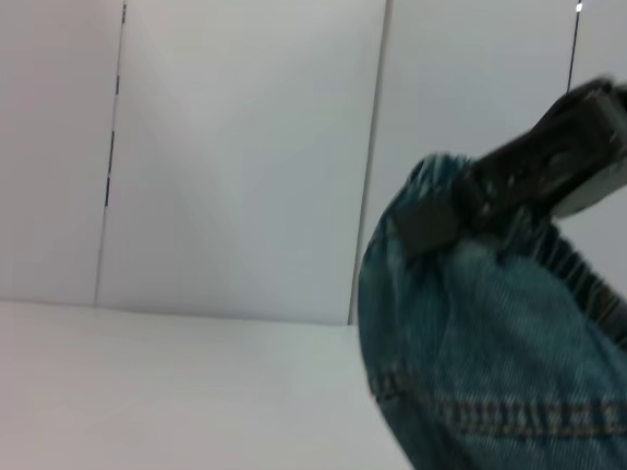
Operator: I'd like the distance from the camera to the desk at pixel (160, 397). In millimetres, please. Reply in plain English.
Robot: 587 millimetres.
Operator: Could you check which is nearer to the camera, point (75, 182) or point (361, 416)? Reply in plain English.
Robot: Point (361, 416) is closer.
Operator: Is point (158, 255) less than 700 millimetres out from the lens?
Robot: no
